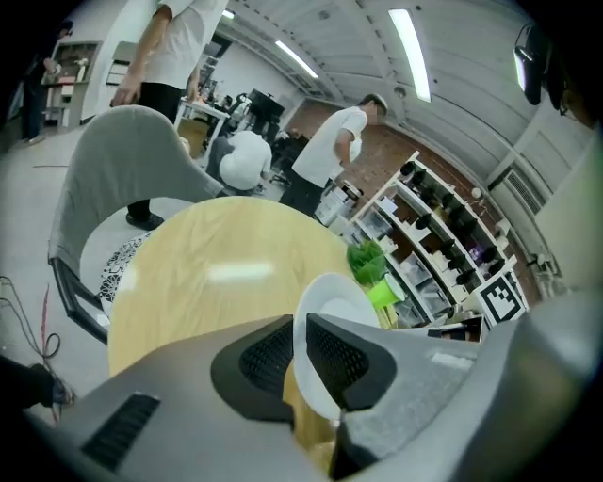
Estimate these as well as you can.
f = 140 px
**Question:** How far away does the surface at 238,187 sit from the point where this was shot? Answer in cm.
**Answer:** 145

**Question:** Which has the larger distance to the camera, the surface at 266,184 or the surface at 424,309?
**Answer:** surface at 266,184

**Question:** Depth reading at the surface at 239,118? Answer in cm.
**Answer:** 246

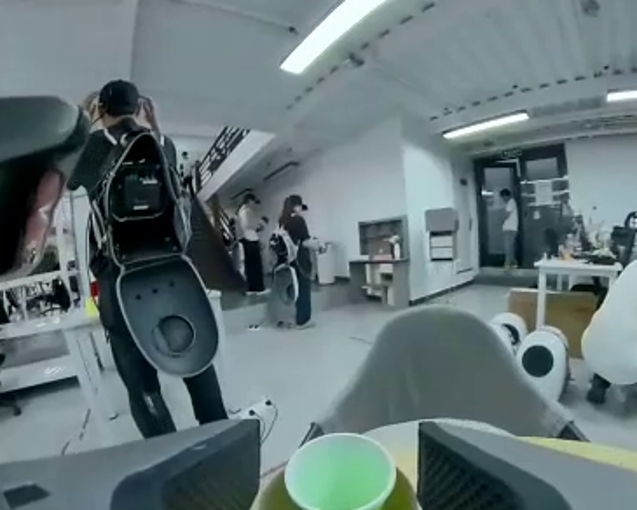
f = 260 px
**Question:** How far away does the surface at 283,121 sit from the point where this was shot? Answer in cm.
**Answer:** 373

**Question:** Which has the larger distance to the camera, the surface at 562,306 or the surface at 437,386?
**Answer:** surface at 562,306

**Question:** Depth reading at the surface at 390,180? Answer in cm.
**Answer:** 384

